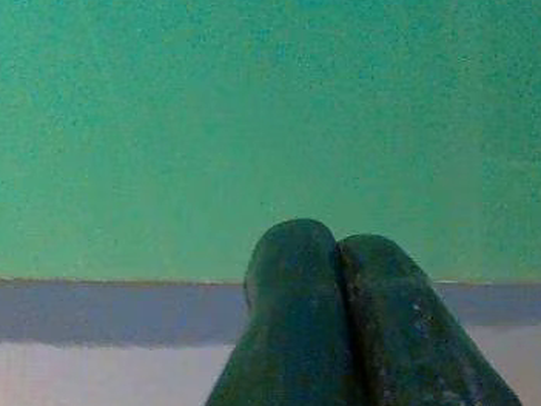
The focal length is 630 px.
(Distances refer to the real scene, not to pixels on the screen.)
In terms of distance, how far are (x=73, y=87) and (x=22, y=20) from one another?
30 millimetres

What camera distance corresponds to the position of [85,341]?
35.8cm

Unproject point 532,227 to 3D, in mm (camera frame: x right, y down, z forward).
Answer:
(95, 9, 221)

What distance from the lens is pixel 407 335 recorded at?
0.066 meters

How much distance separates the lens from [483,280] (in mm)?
240

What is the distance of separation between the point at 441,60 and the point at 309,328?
6.02 inches

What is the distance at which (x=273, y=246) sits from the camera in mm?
88

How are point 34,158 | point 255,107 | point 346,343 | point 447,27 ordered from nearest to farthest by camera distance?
point 346,343
point 447,27
point 255,107
point 34,158

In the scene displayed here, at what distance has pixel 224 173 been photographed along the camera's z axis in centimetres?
24.8

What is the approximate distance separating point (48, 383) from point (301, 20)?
0.302 meters

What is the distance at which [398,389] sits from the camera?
2.39 inches

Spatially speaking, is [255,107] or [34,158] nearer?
[255,107]

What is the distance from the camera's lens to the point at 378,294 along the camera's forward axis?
73 mm

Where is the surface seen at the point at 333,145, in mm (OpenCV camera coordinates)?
(23, -20, 227)

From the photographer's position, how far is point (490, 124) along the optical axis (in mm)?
205

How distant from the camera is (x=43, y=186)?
27.9 centimetres

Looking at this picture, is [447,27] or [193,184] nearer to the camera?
[447,27]

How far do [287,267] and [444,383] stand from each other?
26 mm

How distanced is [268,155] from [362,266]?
6.29 inches

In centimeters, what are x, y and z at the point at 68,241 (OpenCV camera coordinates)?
(-9.5, 1.9, 29.5)

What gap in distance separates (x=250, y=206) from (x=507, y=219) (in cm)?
9.9

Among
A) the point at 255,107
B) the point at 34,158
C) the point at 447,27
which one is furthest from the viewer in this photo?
the point at 34,158

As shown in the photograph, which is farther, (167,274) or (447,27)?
(167,274)
